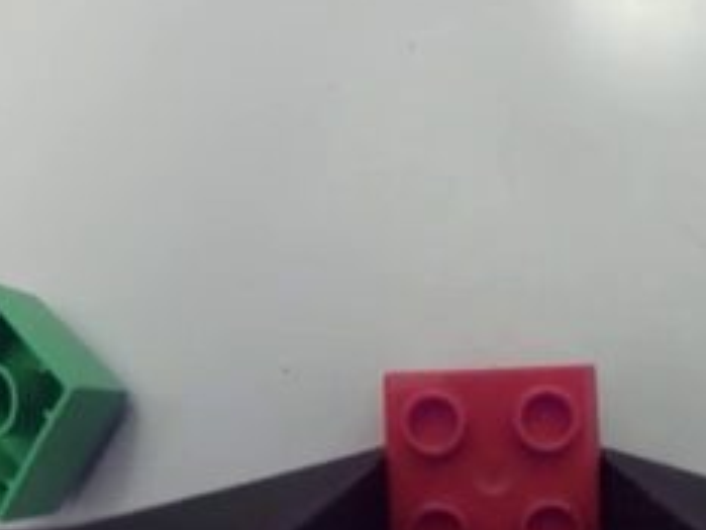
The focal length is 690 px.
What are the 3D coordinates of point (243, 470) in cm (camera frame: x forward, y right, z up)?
(12.2, -2.1, -3.7)

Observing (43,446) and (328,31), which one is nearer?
(43,446)

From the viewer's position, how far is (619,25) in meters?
0.12

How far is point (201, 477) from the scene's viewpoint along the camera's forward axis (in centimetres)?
12.4

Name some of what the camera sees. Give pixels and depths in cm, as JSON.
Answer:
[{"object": "red duplo brick", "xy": [495, 437], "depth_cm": 9.0}, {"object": "green brick", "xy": [16, 404], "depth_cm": 11.2}]

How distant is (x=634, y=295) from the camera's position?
0.371 ft

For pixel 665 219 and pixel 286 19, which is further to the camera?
pixel 286 19

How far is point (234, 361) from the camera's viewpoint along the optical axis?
0.13 metres

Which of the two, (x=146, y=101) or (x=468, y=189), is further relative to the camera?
(x=146, y=101)

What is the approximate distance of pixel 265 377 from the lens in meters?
0.12

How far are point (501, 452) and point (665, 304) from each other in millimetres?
45

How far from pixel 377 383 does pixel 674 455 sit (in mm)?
54

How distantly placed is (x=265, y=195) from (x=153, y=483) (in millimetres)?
60

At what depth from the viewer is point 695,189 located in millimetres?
114

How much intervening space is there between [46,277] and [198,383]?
0.146 feet

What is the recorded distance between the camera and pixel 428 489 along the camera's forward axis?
0.297 feet

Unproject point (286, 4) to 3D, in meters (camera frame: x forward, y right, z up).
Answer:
(0.142, -0.016, 0.056)

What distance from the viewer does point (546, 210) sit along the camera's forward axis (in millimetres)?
120
